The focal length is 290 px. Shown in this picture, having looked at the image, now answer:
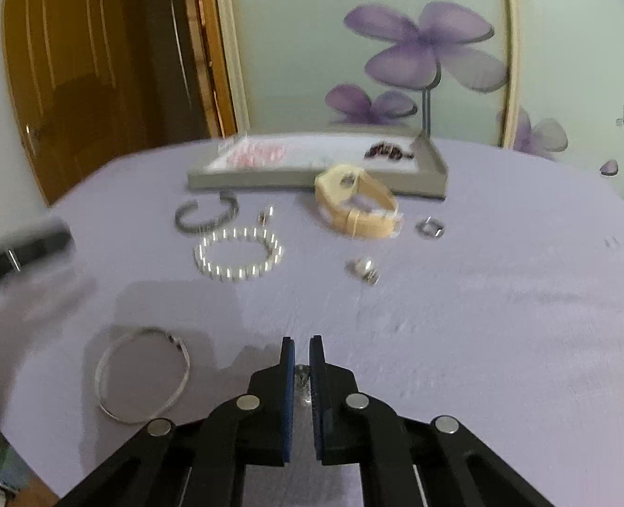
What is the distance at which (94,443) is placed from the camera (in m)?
0.10

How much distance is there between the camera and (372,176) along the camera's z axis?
277 millimetres

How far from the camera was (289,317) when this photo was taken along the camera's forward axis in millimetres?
174

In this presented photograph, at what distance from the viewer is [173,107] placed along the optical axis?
1.88m

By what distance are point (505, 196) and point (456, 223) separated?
117mm

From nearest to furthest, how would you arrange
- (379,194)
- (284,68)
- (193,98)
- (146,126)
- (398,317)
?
(398,317) → (379,194) → (284,68) → (146,126) → (193,98)

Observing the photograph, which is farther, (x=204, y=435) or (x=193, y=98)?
(x=193, y=98)

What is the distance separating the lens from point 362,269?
19.5 cm

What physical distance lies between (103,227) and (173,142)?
200.0 cm

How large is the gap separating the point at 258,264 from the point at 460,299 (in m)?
0.14

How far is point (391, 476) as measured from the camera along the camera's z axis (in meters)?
0.05

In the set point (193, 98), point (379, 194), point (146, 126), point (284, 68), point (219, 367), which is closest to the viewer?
point (219, 367)

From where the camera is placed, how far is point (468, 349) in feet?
0.47

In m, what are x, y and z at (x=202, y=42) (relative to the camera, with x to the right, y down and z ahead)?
(-1.048, -2.127, 2.146)

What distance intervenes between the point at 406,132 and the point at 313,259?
12.31 inches

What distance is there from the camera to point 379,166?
13.78 inches

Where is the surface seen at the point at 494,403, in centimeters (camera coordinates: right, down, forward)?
(9.8, 7.7, 11.5)

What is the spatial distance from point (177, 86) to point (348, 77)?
6.313 ft

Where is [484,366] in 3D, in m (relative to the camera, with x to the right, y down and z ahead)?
(0.099, 0.062, 0.133)

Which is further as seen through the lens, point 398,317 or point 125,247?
point 125,247

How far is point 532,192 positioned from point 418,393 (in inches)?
13.21

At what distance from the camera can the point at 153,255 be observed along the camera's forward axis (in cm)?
23.6
